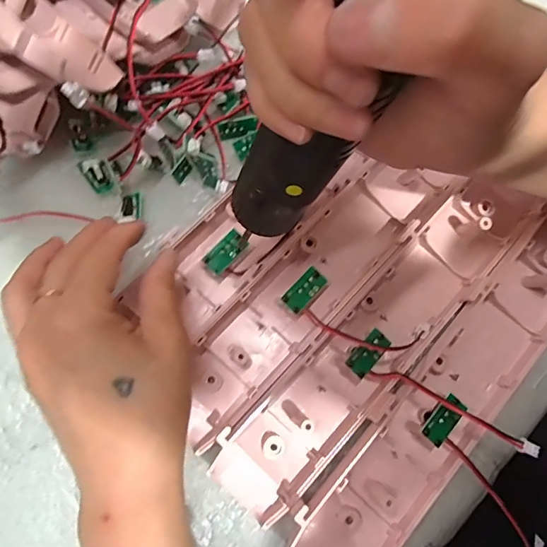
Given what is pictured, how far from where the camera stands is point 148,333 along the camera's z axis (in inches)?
8.16

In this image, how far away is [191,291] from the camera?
11.50 inches

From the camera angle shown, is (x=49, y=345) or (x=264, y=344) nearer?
(x=49, y=345)

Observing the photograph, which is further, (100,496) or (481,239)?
(481,239)

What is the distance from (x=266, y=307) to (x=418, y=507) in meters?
0.146

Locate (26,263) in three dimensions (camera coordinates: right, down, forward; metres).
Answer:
(-0.129, -0.005, 0.237)

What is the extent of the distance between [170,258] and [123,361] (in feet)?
0.240

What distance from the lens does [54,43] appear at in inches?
9.80

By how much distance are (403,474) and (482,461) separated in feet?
0.166

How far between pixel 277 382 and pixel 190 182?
0.149m

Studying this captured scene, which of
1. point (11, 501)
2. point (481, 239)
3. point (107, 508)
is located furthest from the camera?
point (481, 239)

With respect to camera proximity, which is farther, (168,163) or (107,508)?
(168,163)

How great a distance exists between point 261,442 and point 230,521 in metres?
0.049

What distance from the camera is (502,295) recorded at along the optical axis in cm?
29.8

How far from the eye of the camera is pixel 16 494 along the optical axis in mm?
264

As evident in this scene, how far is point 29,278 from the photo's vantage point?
0.753 ft

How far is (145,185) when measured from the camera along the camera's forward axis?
0.313 meters

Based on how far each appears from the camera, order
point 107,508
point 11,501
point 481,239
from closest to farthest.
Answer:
point 107,508 < point 11,501 < point 481,239

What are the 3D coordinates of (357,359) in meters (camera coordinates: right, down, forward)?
(0.049, 0.051, 0.266)

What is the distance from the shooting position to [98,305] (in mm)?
193

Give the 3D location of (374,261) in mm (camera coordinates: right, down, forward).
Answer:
(65, -7, 289)

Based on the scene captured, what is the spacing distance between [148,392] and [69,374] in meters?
0.032

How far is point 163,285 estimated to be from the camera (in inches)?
9.19
